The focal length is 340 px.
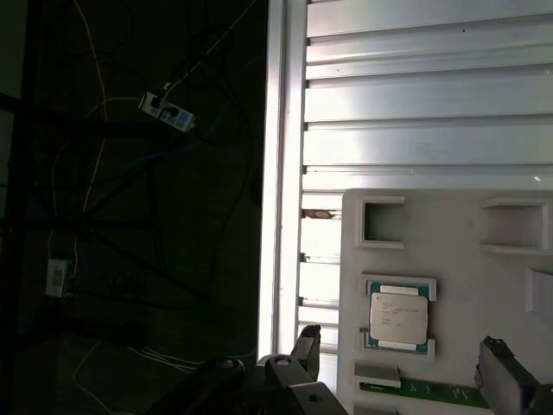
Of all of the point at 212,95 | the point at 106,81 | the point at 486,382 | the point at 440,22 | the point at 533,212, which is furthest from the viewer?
the point at 106,81

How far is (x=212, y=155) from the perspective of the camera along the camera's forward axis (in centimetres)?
120.3

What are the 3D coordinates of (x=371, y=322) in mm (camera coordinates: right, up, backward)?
(78, -86, -273)

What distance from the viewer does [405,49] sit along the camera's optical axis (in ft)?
0.935

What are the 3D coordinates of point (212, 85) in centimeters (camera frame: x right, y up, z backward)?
(-21.9, 45.7, -121.0)

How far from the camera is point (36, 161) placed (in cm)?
145.7

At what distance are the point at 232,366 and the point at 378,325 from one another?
19.2 cm

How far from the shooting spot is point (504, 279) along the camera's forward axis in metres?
0.257

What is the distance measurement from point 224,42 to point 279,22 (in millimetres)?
995

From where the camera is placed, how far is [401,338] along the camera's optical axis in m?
0.265

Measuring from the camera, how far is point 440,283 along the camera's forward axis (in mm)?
268

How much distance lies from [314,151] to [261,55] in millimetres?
973

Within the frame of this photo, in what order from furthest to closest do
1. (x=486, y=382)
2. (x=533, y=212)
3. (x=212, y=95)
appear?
(x=212, y=95), (x=533, y=212), (x=486, y=382)

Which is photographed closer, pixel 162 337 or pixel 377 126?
pixel 377 126

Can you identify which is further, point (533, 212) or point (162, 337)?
point (162, 337)

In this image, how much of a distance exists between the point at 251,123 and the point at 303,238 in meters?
0.918

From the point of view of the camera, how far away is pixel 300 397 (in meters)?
0.088

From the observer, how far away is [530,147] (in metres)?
0.259

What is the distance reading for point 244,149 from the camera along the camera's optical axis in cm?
116.4

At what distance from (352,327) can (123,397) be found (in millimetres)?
1306

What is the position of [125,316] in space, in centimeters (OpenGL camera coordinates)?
(-55.9, -38.5, -127.7)

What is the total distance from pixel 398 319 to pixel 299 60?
0.238 meters
